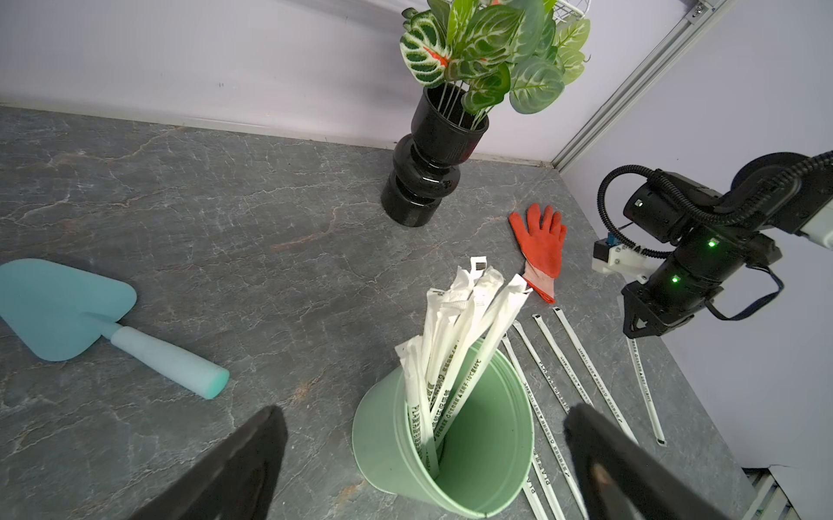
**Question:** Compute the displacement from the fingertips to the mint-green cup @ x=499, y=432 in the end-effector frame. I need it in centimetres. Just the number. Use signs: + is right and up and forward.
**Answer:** [6.4, -13.8, 8.9]

